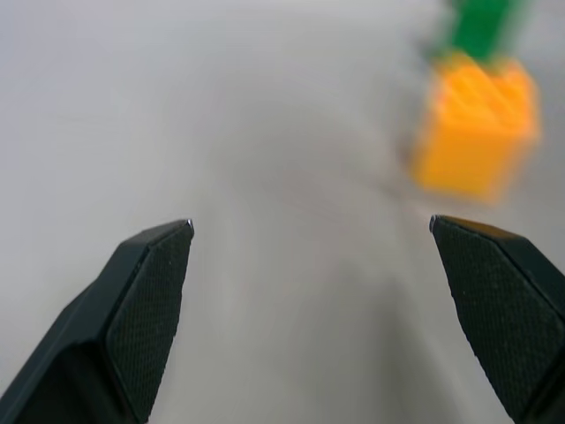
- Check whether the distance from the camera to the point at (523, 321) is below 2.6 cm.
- No.
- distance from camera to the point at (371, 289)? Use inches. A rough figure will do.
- 4 in from the camera.
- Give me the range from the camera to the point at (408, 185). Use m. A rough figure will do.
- 0.15 m.
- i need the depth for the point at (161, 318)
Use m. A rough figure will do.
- The camera is 0.07 m from the point at (161, 318).
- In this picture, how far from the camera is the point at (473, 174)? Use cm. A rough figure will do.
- It's roughly 13 cm from the lens.
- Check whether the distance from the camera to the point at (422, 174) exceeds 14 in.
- No.
